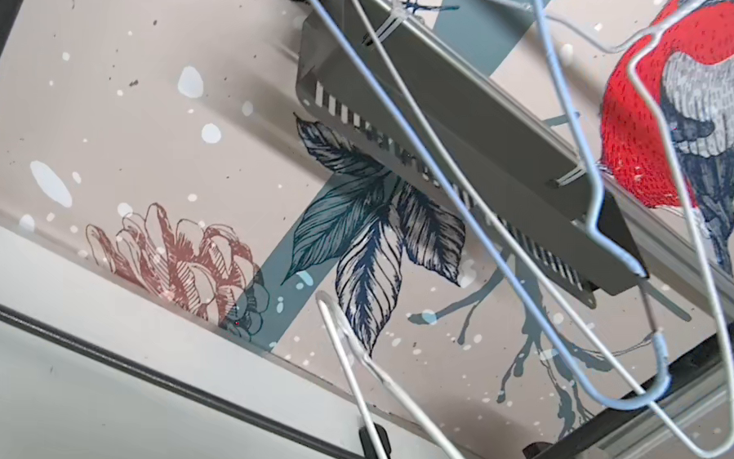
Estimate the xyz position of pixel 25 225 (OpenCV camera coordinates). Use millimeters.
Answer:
(-415, -3, 599)

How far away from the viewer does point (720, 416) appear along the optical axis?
37.45 inches

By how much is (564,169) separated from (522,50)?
5.18 inches

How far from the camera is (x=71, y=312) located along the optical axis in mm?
545

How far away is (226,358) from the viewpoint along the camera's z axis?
68.2cm

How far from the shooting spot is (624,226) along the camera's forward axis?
26.44 inches

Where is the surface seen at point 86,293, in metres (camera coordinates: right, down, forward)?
(-0.318, 0.069, 0.578)

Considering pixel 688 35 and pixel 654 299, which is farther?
pixel 654 299

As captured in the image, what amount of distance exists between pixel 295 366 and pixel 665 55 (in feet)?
1.90

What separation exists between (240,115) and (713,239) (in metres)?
0.65

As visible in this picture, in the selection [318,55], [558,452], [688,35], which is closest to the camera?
[318,55]

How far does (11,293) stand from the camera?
503mm

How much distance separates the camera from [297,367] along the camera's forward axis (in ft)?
2.68

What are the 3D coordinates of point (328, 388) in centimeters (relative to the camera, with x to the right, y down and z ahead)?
(-6.4, 21.6, 82.8)

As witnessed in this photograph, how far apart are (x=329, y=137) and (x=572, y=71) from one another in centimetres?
27.8

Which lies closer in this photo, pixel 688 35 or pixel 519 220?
pixel 519 220

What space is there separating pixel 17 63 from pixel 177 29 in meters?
0.17

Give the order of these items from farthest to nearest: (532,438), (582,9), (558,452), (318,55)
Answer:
(532,438), (582,9), (558,452), (318,55)

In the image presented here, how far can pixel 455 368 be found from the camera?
898 millimetres

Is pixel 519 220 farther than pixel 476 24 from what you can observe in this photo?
No

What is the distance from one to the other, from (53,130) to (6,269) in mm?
152

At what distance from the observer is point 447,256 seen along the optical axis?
782 mm

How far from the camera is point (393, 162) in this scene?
490 millimetres
